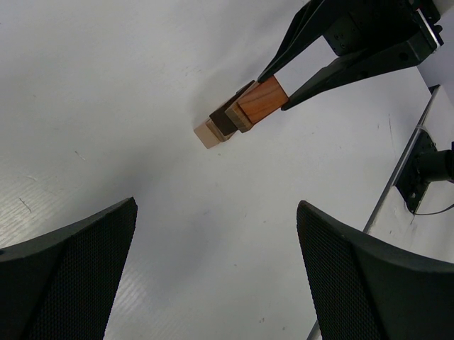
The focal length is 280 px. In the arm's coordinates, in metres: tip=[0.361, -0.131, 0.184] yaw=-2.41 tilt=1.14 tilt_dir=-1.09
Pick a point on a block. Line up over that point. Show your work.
Block: pixel (265, 97)
Going straight down, the gripper lands at: (142, 215)
Gap right in the image ≈ 0.082 m
Gap up in the image ≈ 0.111 m
Image right, in the arm's axes = (cos(yaw), sin(yaw)) = (cos(-2.41), sin(-2.41)) = (-0.744, -0.668)
Image up, in the arm's axes = (-sin(yaw), cos(yaw)) = (0.668, -0.744)
Move = gap right · image right + gap up · image up = 0.082 · (-0.744, -0.668) + 0.111 · (0.668, -0.744) = (0.013, -0.137) m
Goal = tip + move = (0.361, -0.131) + (0.013, -0.137) = (0.374, -0.268) m
Length of the move = √(0.013² + (-0.137)²) = 0.138 m
Lined up before the move (within 0.02 m)? 0.138 ≥ 0.02, so no
